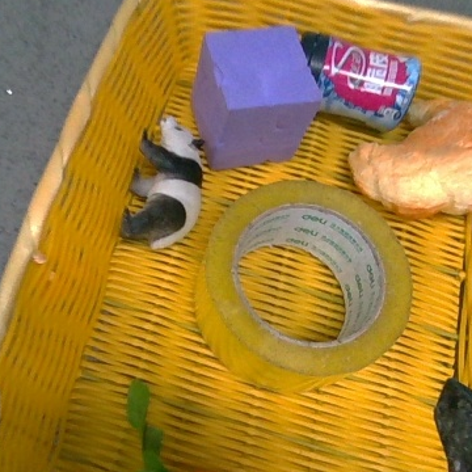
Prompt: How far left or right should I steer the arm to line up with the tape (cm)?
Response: 7.6 to the right

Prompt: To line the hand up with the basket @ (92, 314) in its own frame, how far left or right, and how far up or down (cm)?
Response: 5.1 to the left / 9.0 down

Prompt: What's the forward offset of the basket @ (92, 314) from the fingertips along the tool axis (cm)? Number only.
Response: 17.8

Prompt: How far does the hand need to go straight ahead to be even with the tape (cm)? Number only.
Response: 19.8

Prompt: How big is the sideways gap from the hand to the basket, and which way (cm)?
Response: 5.1 to the left

